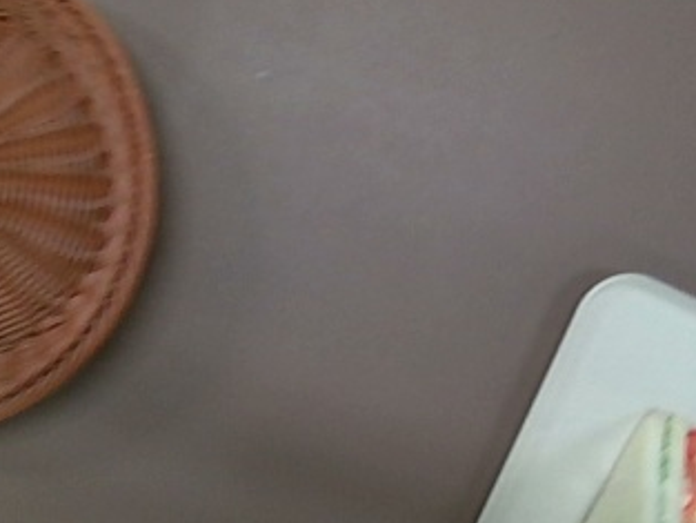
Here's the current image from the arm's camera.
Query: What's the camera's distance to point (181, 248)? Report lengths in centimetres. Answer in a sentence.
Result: The depth is 54.8cm.
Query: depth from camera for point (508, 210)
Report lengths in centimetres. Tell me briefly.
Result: Roughly 54.5cm.
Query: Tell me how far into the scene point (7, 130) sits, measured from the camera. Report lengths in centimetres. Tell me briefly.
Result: Roughly 53.3cm from the viewpoint.
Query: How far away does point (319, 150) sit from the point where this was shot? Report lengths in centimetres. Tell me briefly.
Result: Around 54.5cm.
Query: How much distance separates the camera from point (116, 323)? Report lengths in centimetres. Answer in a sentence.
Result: The depth is 54.9cm.
